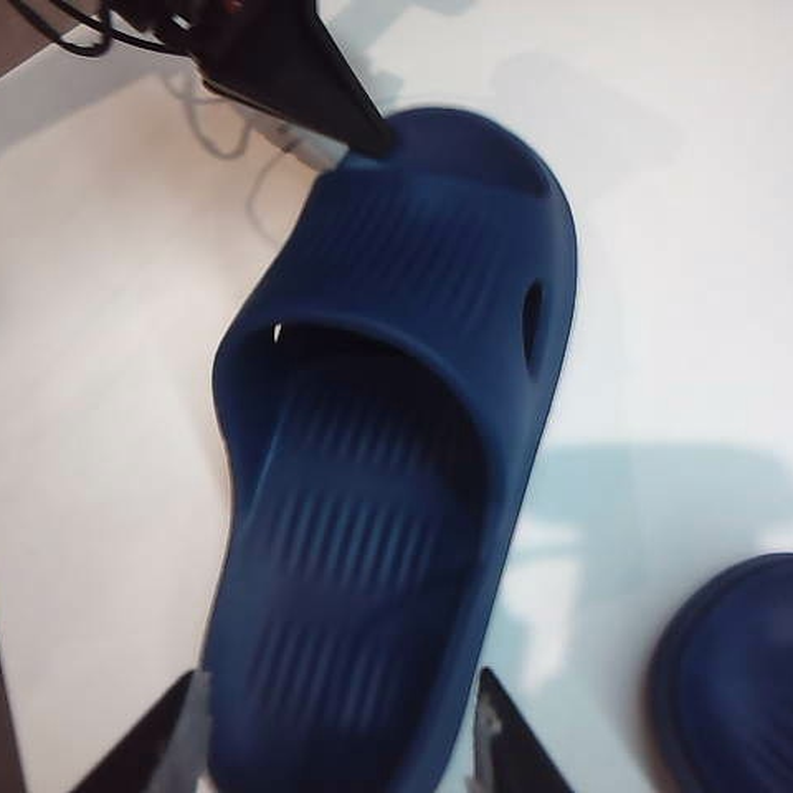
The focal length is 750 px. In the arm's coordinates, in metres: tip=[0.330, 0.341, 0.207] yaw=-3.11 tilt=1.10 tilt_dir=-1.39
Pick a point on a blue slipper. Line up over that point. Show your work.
Blue slipper: at (375, 379)
Going straight down, the gripper lands at: (534, 773)
Offset right in the image ≈ -0.047 m
Offset up in the image ≈ 0.132 m
Image right, in the arm's axes = (cos(yaw), sin(yaw)) = (cos(-3.11), sin(-3.11)) = (-1.000, -0.032)
Image up, in the arm's axes = (-sin(yaw), cos(yaw)) = (0.032, -1.000)
Move = offset right × image right + offset up × image up = -0.047 × (-1.000, -0.032) + 0.132 × (0.032, -1.000) = (0.051, -0.130) m
New position = tip + move = (0.330, 0.341) + (0.051, -0.130) = (0.381, 0.211) m
Distance to move = √(0.051² + (-0.130)²) = 0.140 m
Lined up to begin with (within 0.02 m)? 0.140 ≥ 0.02, so no
